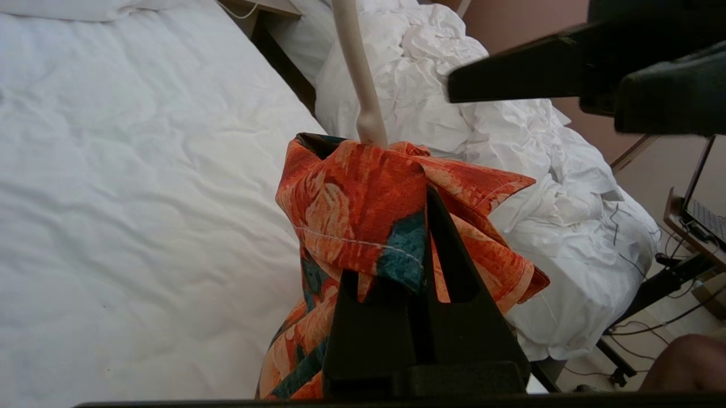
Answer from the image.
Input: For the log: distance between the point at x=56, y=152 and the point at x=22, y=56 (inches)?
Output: 8.5 in.
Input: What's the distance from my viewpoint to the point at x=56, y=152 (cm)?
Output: 45.3 cm.
